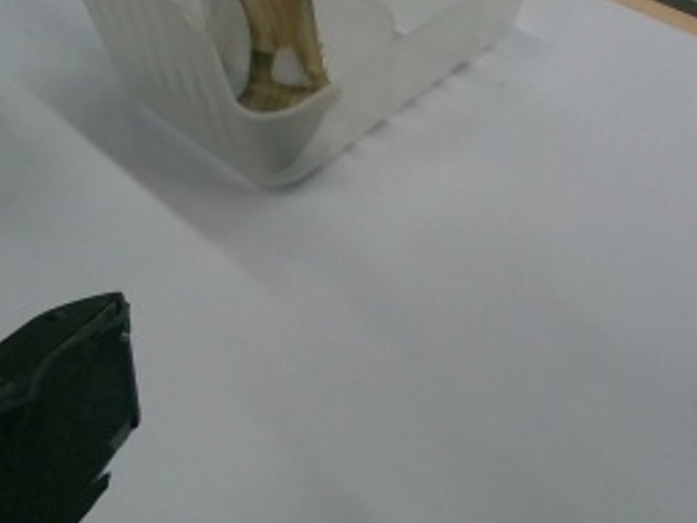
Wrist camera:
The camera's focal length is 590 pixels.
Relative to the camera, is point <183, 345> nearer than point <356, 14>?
Yes.

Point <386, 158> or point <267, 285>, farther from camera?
Point <386, 158>.

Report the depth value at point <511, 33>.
Roughly 372 millimeters.

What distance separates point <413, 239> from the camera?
Roughly 267 millimeters.

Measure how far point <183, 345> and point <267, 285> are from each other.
Roughly 42 millimeters.

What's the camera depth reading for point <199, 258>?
Roughly 263 millimeters.

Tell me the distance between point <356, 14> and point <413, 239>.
Roughly 115 millimeters.

